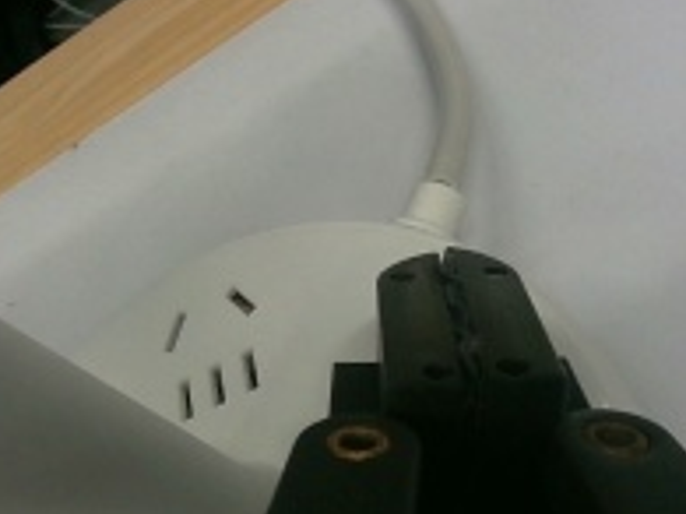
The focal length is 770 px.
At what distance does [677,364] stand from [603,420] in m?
0.062

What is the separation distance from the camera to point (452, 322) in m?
0.090

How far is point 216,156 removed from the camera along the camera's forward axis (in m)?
0.206

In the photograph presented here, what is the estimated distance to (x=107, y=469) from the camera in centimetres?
7.7

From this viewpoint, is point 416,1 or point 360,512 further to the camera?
point 416,1

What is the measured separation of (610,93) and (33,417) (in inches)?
5.29

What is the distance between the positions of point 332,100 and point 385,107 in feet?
0.054

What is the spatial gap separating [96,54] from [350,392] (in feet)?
0.796

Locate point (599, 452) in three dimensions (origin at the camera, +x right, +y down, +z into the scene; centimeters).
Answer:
(2.3, 1.8, 6.8)

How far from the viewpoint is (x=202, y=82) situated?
22.5 centimetres

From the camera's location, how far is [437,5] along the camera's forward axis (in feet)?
0.653

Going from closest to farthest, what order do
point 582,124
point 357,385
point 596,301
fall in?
point 357,385 < point 596,301 < point 582,124

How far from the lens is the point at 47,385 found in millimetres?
75

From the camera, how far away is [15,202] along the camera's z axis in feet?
0.773

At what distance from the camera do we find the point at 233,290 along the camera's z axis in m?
0.138

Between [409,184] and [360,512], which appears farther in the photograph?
[409,184]

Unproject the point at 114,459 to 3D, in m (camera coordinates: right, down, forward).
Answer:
(-0.022, 0.020, 0.075)

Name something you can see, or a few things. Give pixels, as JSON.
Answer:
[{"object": "white cable", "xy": [441, 68]}]
